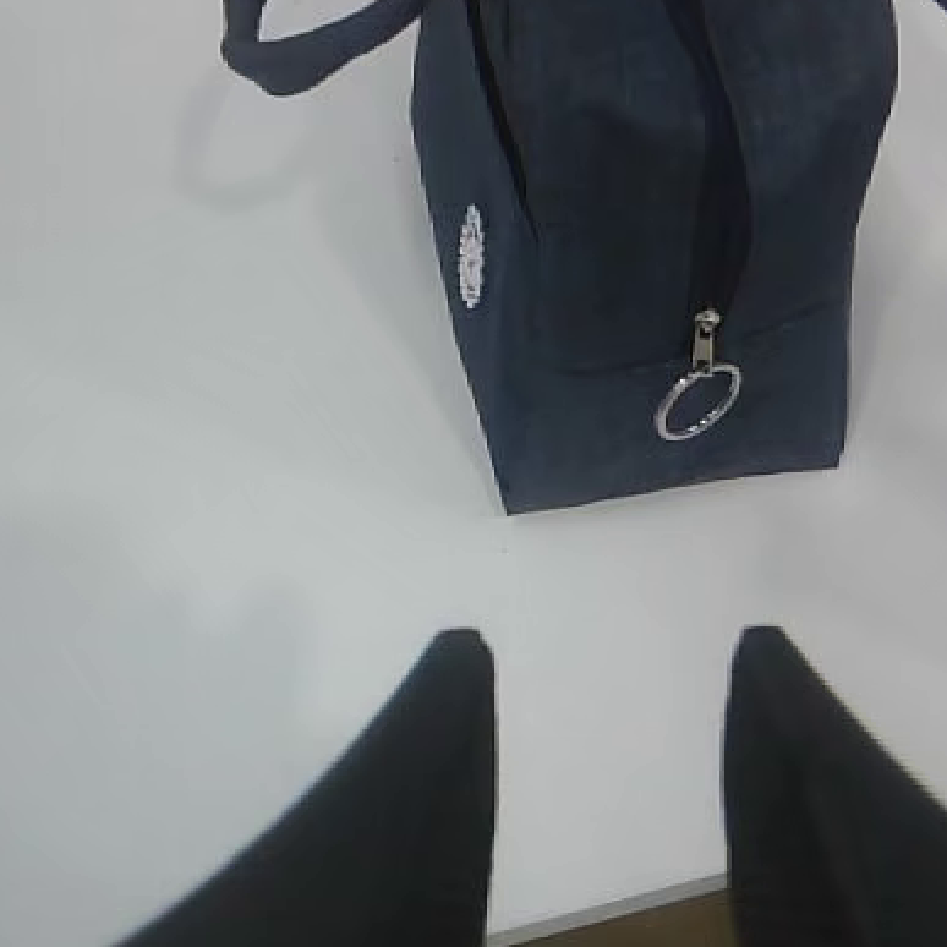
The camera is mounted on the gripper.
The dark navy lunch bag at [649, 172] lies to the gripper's right.
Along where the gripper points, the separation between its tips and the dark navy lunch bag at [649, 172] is 8.1 inches.
